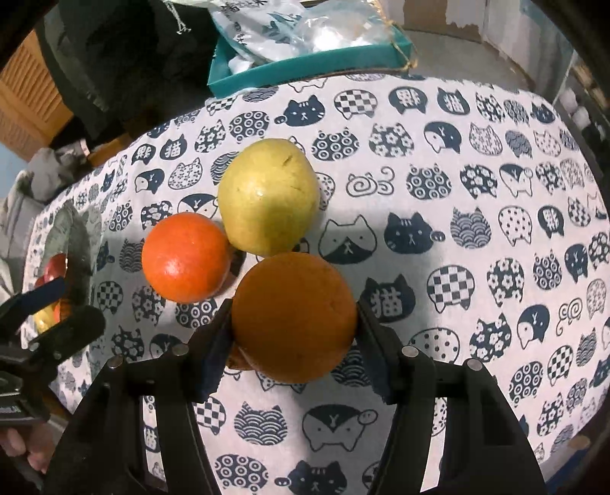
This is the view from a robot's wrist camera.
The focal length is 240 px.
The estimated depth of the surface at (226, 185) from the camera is 0.14 m.
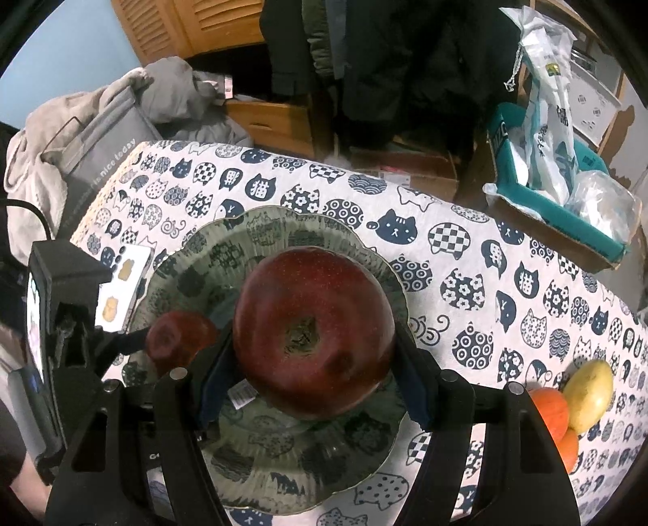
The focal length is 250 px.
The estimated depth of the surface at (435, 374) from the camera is 0.07 m.
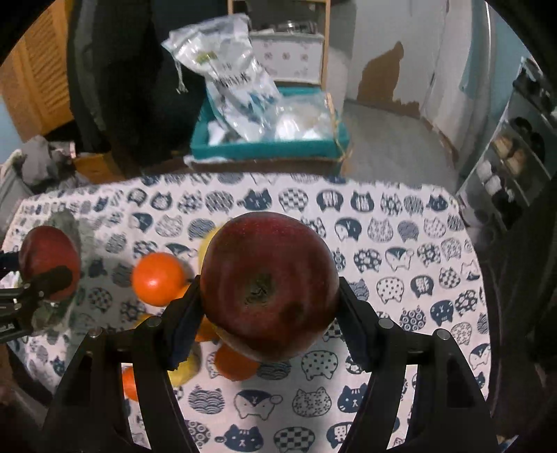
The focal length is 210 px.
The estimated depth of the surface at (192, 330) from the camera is 0.08 m.
